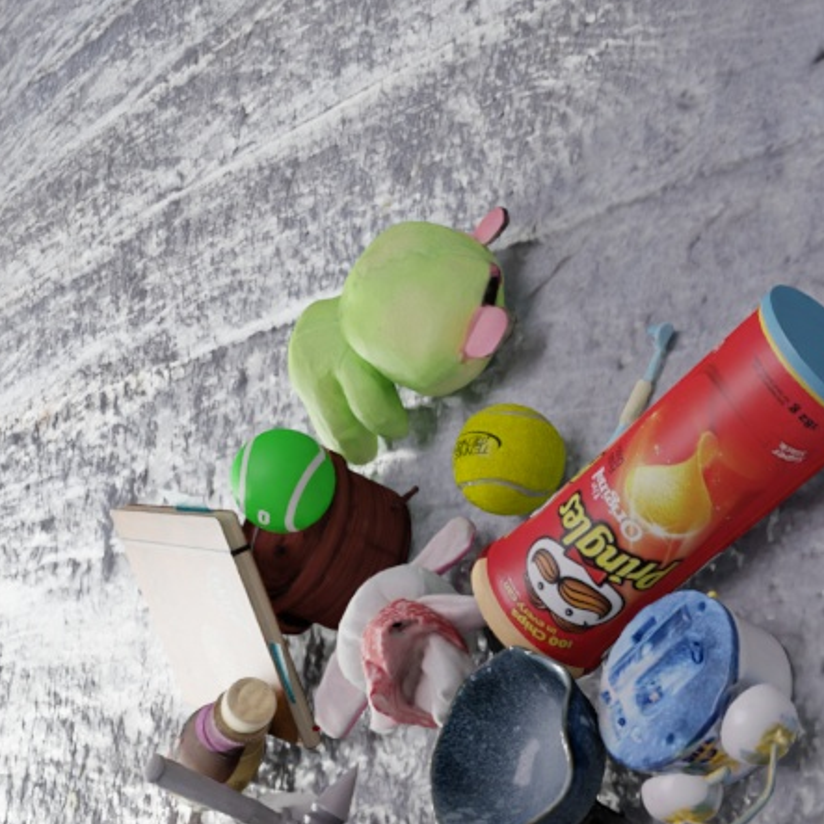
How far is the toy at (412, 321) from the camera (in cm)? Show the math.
Endpoints: (510, 217), (308, 419)
Actual span ≈ 19.1 cm
Span in the image = √((510 − 308)² + (419 − 217)²) = 286 px
Focal length ≈ 1710 px
Distance from the camera = focal length × actual span ÷ span in the image = 1710 × 19.1 ÷ 286 = 114.2 cm
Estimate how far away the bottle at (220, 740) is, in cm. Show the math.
Endpoints: (250, 676), (207, 778)
Actual span ≈ 7.3 cm
Span in the image = √((250 − 207)² + (778 − 676)²) = 111 px
Distance from the camera = focal length × actual span ÷ span in the image = 1710 × 7.3 ÷ 111 = 112.5 cm
